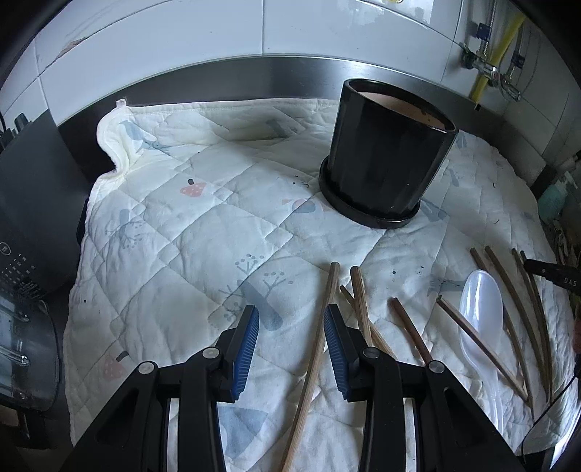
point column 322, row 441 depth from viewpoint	11 cm
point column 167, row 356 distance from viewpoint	13 cm
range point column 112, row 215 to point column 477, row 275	37 cm
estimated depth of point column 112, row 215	19 cm
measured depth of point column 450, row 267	18 cm
